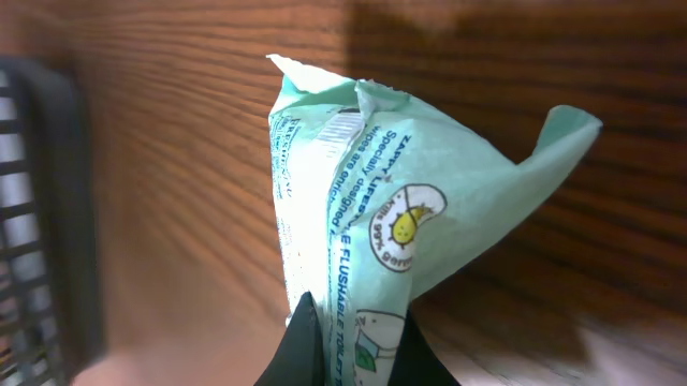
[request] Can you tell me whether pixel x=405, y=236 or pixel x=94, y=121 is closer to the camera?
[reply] pixel x=405, y=236
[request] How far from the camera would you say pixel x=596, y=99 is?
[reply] around 2.9 in
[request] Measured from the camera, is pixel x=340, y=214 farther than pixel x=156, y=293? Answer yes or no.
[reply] no
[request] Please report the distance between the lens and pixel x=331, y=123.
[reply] around 3.2 in
